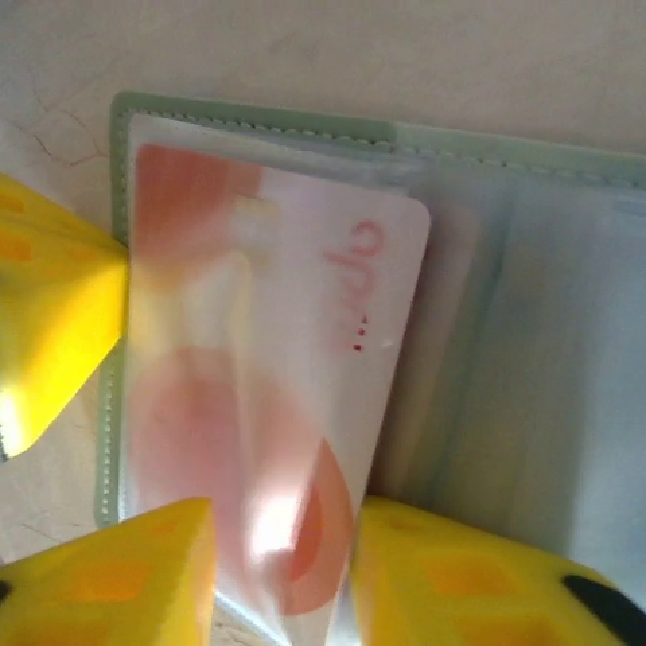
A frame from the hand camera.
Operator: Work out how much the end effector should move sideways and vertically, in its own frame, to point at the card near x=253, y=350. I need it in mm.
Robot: 5 millimeters left, then 29 millimeters up.
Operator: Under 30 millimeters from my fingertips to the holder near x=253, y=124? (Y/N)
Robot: N.
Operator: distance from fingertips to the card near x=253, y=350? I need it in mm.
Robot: ~31 millimeters.
